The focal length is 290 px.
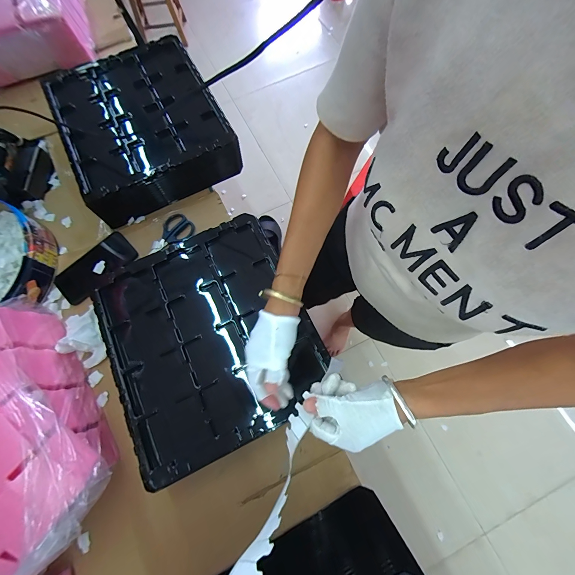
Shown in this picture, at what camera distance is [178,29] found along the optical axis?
5.926ft

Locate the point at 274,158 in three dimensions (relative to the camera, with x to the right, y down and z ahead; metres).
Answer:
(-0.070, -0.701, 1.579)

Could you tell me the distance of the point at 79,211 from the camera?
69.9 centimetres

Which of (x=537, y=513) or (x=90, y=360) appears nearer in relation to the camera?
(x=90, y=360)

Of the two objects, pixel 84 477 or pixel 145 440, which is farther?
pixel 145 440

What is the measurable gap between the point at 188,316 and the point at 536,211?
484 mm

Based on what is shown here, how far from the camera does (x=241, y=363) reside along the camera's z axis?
0.493 meters

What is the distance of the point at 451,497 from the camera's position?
1117mm

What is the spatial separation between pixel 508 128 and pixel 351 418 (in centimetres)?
31.8

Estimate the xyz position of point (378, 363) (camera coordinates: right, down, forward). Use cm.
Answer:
(38.0, 32.0, 123.8)

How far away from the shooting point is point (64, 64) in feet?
2.502

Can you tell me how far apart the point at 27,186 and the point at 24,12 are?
406 mm

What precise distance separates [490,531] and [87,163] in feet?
5.473

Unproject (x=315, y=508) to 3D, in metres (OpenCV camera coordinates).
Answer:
(0.044, 0.360, 0.482)

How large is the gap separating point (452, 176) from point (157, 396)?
50.4 centimetres

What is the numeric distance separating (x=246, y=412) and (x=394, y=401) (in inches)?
9.41

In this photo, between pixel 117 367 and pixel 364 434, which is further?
pixel 117 367

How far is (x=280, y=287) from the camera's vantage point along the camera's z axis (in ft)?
1.272

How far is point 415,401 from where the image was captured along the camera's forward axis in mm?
343

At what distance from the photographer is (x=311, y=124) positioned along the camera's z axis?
5.316 feet

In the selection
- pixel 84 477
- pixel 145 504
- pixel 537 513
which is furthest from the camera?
pixel 537 513

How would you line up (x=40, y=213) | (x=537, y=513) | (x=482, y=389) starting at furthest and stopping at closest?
1. (x=537, y=513)
2. (x=40, y=213)
3. (x=482, y=389)

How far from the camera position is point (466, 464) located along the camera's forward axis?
116.8 centimetres
